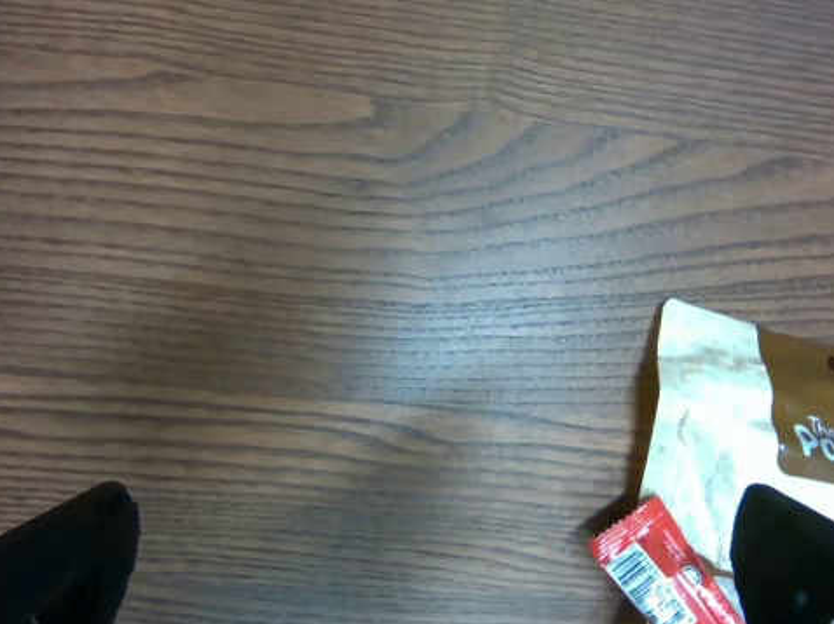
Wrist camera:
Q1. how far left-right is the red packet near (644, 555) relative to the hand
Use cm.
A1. About 8.2 cm right.

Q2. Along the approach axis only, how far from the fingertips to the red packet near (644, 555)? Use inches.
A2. 3.1 in forward.

